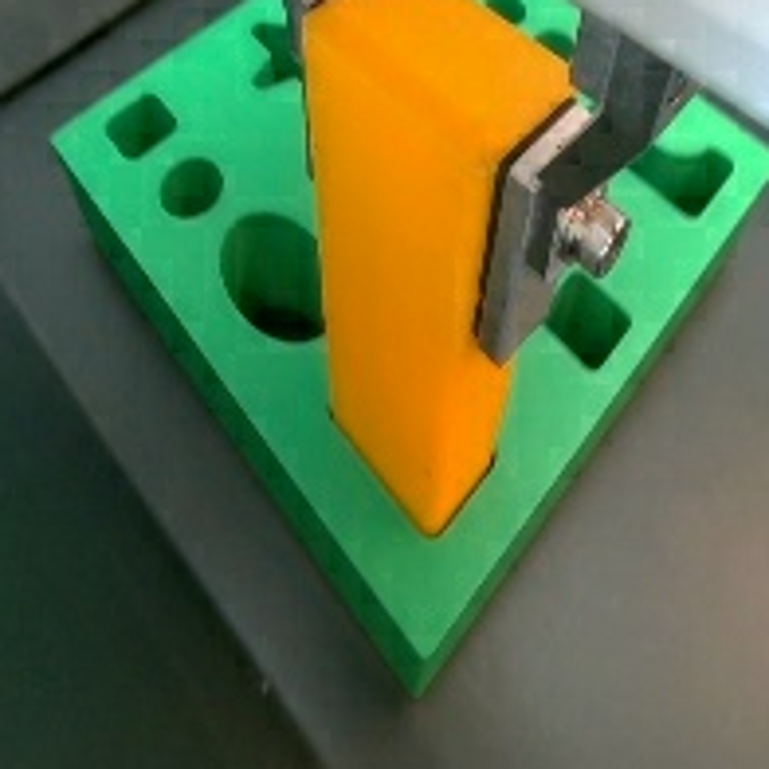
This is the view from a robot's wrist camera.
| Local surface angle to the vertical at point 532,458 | 90 deg |
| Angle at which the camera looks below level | 60 deg |
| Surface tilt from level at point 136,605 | 0 deg |
